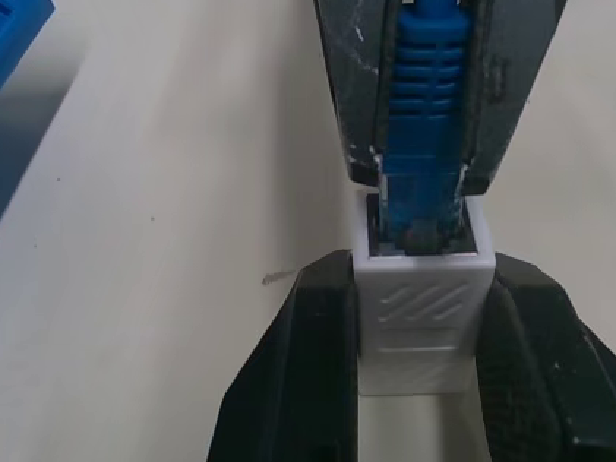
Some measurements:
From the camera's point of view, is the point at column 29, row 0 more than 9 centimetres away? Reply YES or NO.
YES

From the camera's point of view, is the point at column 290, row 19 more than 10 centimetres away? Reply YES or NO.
YES

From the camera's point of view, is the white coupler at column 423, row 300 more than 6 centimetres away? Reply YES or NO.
YES

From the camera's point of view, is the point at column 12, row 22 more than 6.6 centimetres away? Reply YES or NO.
YES

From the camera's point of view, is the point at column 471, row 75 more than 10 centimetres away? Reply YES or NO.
NO

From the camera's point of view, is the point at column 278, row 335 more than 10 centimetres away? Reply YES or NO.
NO

